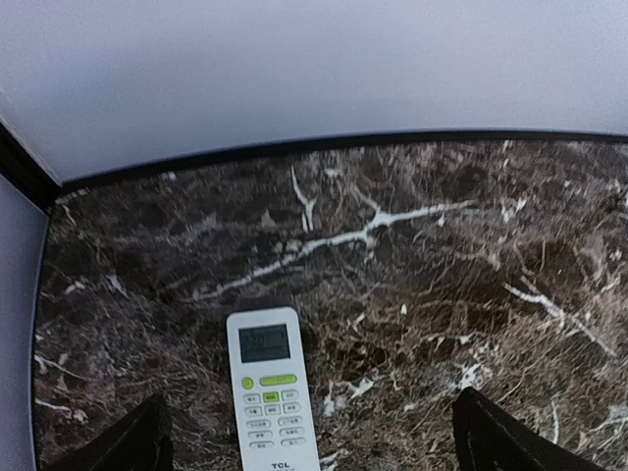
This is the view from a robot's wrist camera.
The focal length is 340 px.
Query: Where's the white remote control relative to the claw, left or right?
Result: left
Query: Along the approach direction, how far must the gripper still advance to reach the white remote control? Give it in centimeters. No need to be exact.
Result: 10
